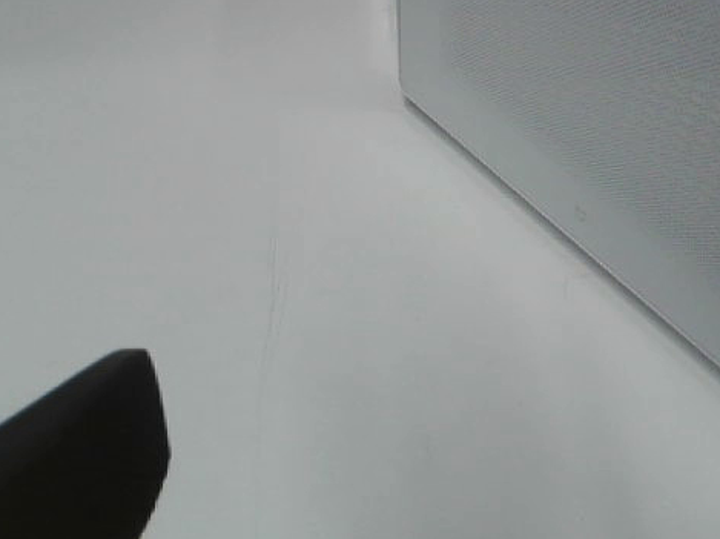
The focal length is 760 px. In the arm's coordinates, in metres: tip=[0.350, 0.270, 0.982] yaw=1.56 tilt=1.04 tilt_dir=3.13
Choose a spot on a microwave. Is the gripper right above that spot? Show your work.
Microwave: pixel (676, 100)
Going straight down, the gripper lands: below the image
Gap right in the image ≈ 0.095 m
Gap up in the image ≈ 0.198 m
Image right, in the arm's axes = (cos(yaw), sin(yaw)) = (cos(1.56), sin(1.56)) = (0.011, 1.000)
Image up, in the arm's axes = (-sin(yaw), cos(yaw)) = (-1.000, 0.011)
Move = gap right × image right + gap up × image up = 0.095 × (0.011, 1.000) + 0.198 × (-1.000, 0.011) = (-0.197, 0.097) m
Goal = tip + move = (0.350, 0.270) + (-0.197, 0.097) = (0.153, 0.367) m
Length of the move = √((-0.197)² + 0.097²) = 0.220 m
Lined up (within 0.02 m)? 0.220 ≥ 0.02, so no
